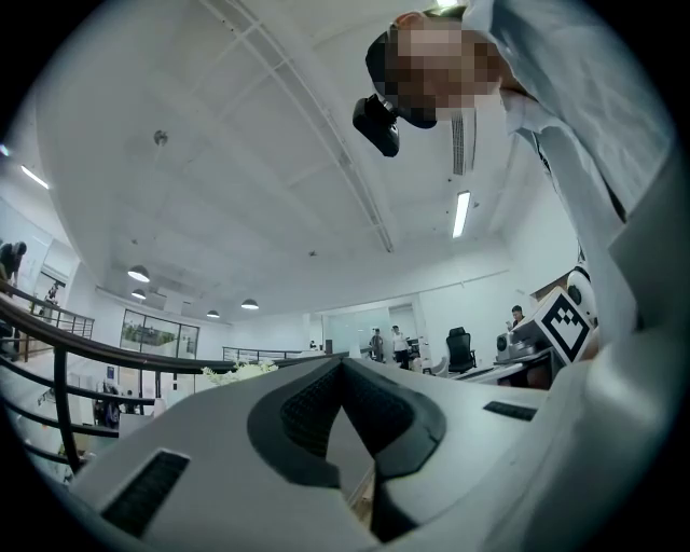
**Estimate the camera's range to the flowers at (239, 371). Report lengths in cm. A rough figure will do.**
It's 31 cm away.

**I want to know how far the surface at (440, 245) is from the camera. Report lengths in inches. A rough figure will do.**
It's about 153 in away.

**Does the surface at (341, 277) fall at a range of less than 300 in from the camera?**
yes

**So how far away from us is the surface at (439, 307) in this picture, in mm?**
The surface at (439, 307) sits about 3609 mm away.

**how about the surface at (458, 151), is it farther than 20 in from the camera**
yes

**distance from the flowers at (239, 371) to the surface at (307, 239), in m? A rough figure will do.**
Roughly 3.88 m in a straight line.

